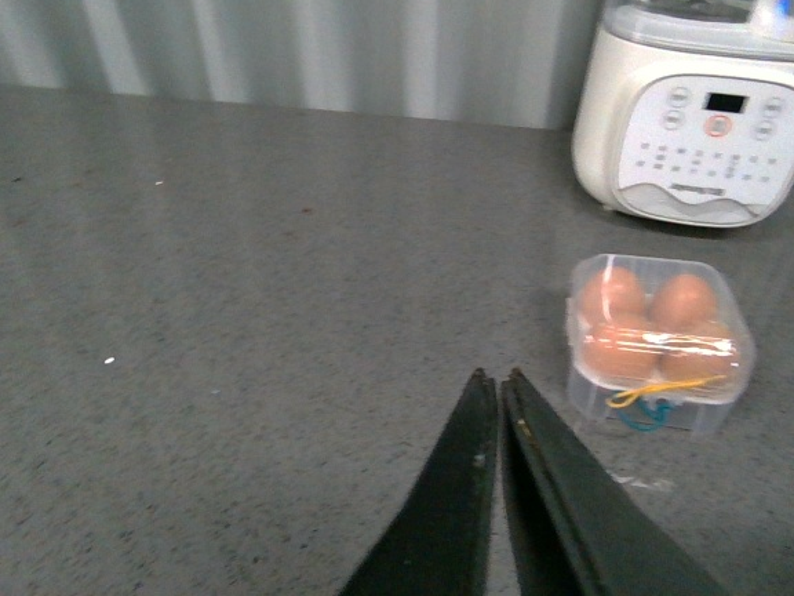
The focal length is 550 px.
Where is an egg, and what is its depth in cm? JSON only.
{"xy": [684, 300], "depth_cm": 34.1}
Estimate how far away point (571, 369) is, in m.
0.337
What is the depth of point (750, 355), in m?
0.303
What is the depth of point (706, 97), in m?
0.449
